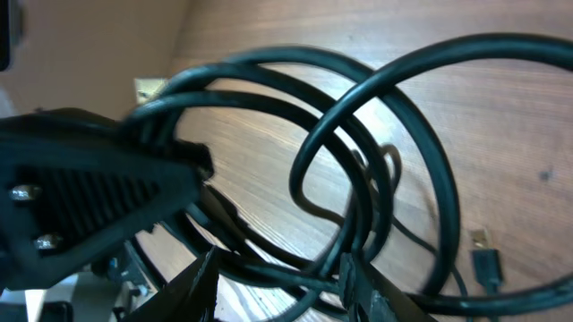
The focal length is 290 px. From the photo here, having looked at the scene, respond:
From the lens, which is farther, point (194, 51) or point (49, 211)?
point (194, 51)

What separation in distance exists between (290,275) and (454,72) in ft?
0.950

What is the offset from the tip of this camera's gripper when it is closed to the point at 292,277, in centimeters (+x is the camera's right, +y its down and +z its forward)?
(0.4, 1.1, 1.9)

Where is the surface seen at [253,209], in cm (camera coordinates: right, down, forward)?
(-4.7, 7.9, 46.2)

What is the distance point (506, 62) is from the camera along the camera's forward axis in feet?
0.888

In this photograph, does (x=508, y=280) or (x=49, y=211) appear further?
(x=508, y=280)

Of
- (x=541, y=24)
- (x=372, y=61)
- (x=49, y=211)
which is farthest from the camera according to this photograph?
(x=372, y=61)

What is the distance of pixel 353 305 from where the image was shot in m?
0.086

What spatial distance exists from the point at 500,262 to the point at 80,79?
81.7 centimetres

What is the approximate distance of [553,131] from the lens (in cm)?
24.0

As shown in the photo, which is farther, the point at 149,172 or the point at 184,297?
the point at 149,172

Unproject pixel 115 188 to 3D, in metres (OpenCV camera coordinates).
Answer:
(-0.063, 0.010, 0.108)

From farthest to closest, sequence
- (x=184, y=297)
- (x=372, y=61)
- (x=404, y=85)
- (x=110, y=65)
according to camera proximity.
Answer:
(x=110, y=65) → (x=372, y=61) → (x=404, y=85) → (x=184, y=297)

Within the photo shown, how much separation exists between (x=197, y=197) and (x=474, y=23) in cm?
33.0

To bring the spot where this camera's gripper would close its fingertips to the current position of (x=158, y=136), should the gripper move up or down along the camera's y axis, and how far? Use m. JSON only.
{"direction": "up", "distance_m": 0.044}

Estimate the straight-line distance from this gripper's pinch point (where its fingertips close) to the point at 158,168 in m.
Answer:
0.057

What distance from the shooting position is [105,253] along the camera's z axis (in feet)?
0.378

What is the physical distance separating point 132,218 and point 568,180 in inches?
12.14

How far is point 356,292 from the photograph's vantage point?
83mm

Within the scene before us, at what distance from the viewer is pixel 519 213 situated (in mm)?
245

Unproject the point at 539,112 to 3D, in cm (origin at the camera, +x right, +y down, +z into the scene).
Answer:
(22.1, -4.2, 24.8)

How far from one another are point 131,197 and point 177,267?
1.760 ft

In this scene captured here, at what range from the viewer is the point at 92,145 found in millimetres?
103

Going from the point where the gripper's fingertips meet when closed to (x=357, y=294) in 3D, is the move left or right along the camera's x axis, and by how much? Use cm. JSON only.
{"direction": "right", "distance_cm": 2.1}

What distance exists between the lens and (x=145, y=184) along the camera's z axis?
0.109 metres

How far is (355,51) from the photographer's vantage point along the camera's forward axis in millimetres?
386

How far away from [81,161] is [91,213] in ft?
0.070
